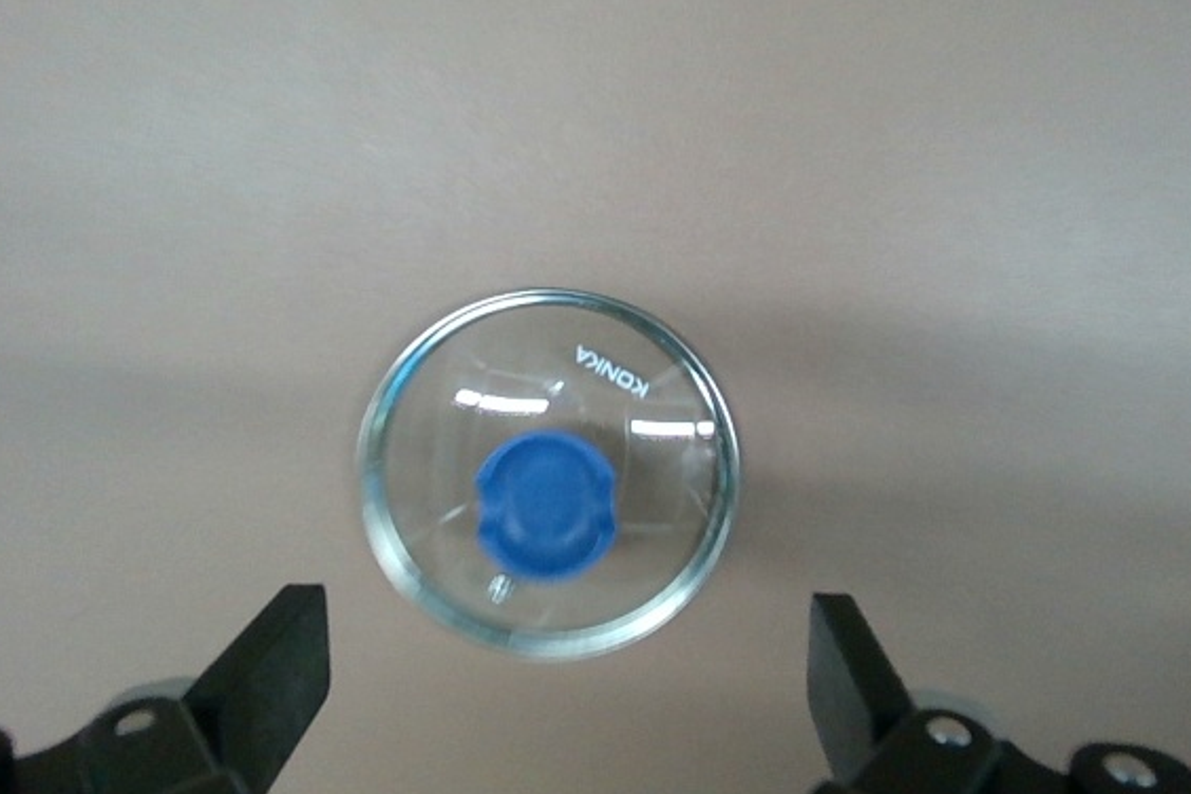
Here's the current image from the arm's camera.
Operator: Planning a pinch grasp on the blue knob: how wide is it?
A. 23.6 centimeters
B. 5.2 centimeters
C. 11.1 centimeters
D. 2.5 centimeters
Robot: B
